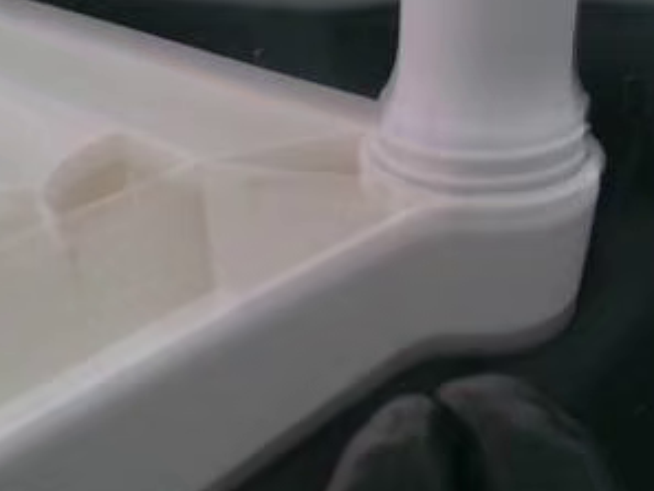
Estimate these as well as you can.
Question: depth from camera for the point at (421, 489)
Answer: 0.068 m.

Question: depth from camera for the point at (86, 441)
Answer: 0.144 m.

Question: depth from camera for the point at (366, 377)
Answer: 0.191 m.

